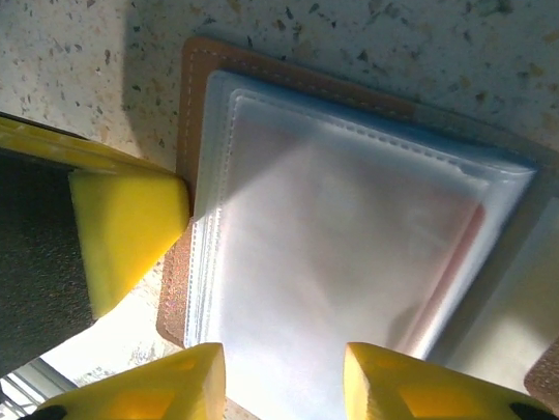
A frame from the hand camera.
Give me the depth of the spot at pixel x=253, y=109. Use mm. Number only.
85
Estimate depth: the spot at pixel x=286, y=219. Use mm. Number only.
90
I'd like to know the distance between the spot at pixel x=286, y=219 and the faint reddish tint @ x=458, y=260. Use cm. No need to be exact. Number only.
4
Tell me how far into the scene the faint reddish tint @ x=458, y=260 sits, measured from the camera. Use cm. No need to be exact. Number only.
8
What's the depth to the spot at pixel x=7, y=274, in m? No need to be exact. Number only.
0.08
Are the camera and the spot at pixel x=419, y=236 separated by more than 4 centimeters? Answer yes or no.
yes
